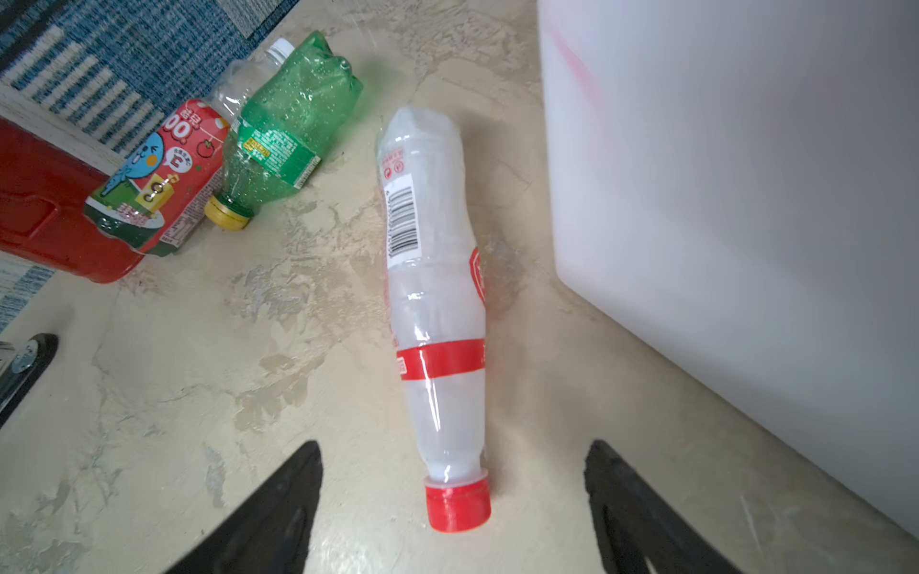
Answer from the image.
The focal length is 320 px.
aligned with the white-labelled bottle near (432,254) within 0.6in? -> No
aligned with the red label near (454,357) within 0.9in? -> Yes
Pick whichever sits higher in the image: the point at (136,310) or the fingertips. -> In the image, the point at (136,310) appears higher than the fingertips.
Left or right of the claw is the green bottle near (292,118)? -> Confirmed: left.
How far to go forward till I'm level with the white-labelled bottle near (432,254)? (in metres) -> Close to 0.088m.
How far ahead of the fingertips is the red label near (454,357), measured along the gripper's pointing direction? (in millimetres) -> Approximately 61mm.
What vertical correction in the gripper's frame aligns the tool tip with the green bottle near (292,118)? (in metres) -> It's 0.084m up.
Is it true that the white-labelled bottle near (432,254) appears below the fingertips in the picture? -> No.
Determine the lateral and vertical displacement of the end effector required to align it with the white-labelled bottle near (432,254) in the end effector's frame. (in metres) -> It's 0.012m left and 0.029m up.
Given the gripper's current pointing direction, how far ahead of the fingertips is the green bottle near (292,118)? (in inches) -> Roughly 8.3in ahead of the tips.
